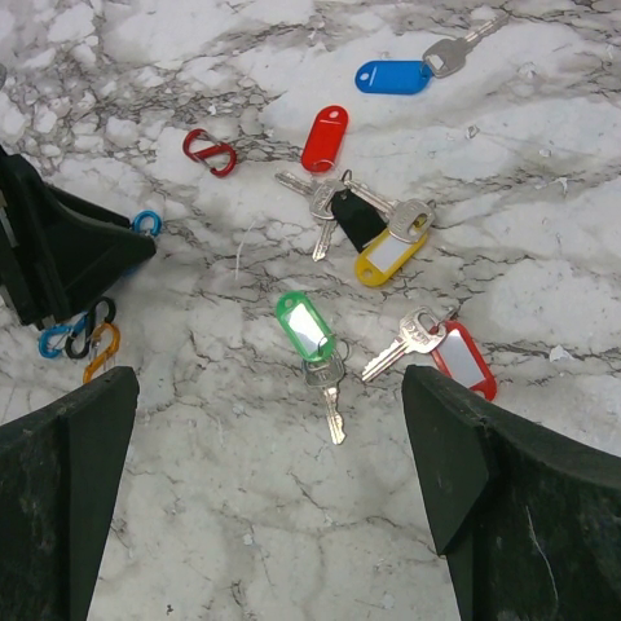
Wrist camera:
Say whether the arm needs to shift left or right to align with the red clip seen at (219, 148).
Left.
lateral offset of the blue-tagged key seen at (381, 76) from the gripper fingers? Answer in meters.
Right by 0.066 meters.
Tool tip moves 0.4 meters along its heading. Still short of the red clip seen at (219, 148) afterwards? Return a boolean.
False
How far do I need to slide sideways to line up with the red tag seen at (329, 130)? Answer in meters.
Right by 0.034 meters.
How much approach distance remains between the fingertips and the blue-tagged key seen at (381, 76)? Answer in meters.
0.235 meters.
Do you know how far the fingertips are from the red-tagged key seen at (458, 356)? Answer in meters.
0.148 meters.
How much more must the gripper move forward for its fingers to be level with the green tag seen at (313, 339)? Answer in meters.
0.095 meters.
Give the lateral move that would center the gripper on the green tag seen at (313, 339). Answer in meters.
Right by 0.021 meters.
